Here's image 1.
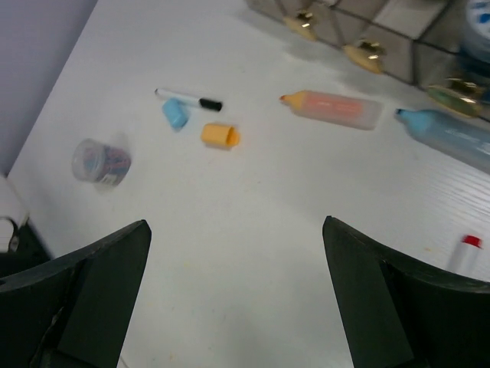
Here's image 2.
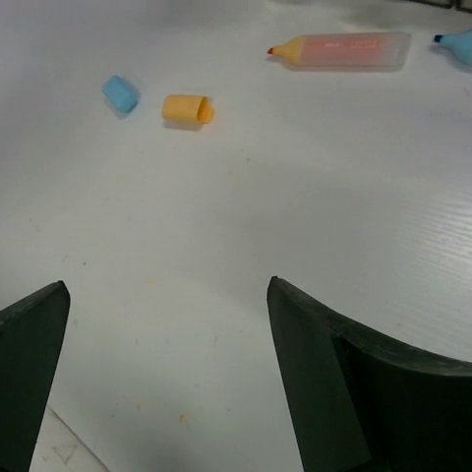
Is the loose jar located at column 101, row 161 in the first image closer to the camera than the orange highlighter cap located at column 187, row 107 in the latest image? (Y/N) N
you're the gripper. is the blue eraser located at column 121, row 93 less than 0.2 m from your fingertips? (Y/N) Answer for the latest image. N
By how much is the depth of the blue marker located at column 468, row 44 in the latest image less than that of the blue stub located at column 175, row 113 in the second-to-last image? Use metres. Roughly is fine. 0.15 m
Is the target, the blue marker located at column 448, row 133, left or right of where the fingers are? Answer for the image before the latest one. right
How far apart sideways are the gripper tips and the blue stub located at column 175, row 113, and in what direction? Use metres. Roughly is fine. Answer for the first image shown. left 0.08 m
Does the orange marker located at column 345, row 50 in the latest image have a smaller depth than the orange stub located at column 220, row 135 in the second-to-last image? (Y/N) Y
